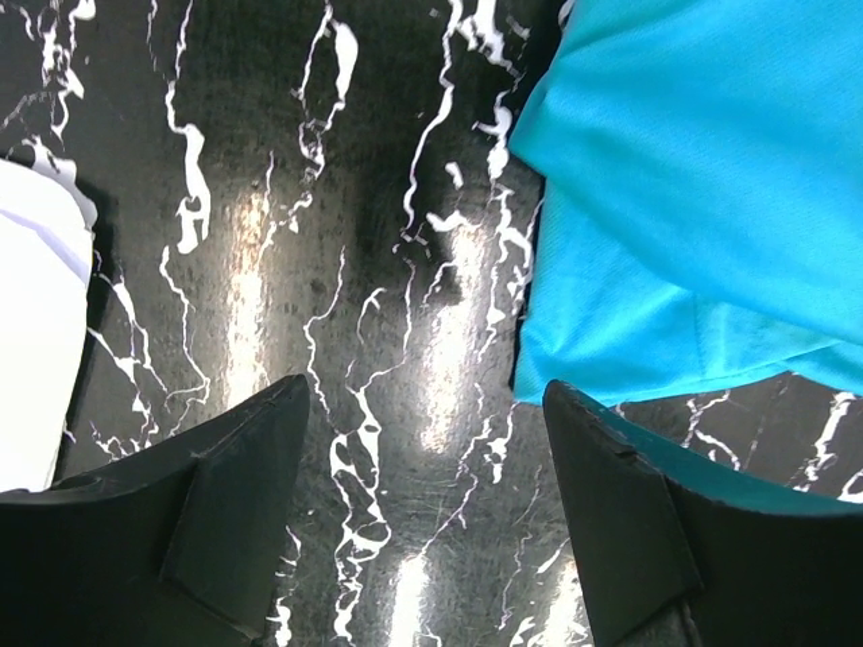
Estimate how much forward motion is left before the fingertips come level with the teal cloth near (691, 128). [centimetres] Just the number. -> 8.1
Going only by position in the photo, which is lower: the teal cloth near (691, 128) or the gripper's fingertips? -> the gripper's fingertips
